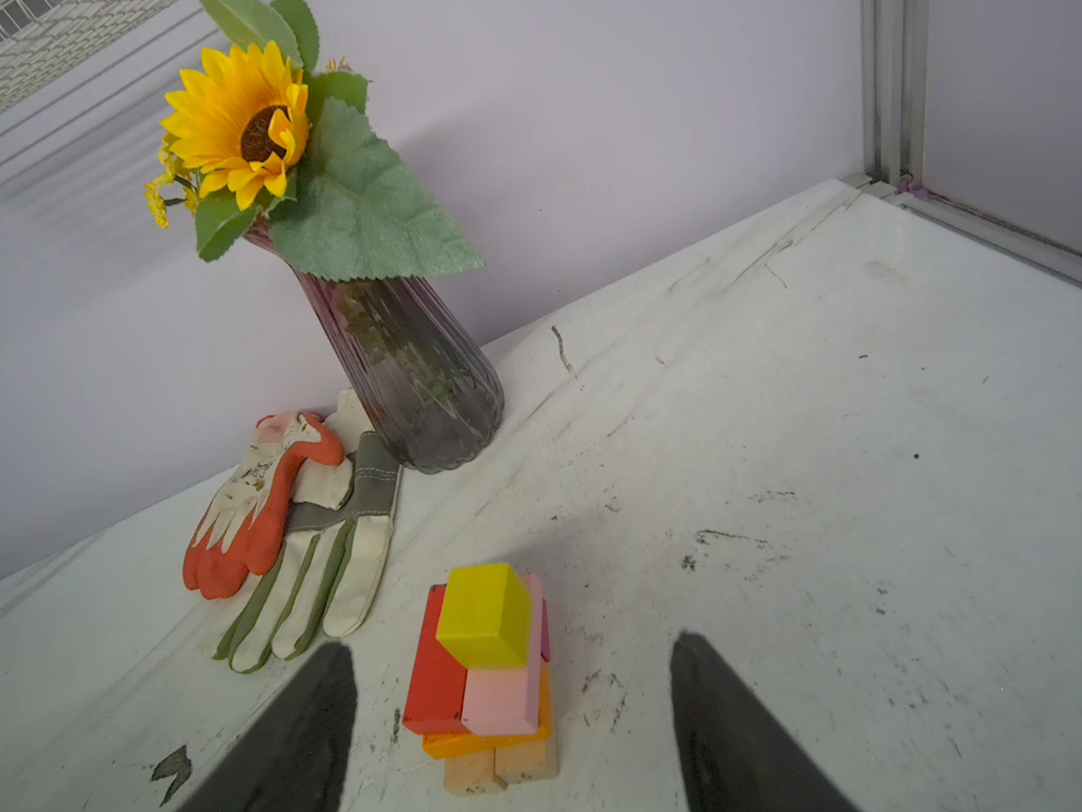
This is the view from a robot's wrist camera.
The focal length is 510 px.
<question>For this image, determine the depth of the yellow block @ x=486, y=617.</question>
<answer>About 0.206 metres from the camera.</answer>
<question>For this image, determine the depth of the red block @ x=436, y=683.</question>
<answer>About 0.228 metres from the camera.</answer>
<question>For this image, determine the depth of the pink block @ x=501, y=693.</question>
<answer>About 0.213 metres from the camera.</answer>
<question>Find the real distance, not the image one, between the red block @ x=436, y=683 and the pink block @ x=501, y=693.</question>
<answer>About 0.034 metres.</answer>
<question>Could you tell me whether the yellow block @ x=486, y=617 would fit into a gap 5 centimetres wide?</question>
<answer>yes</answer>
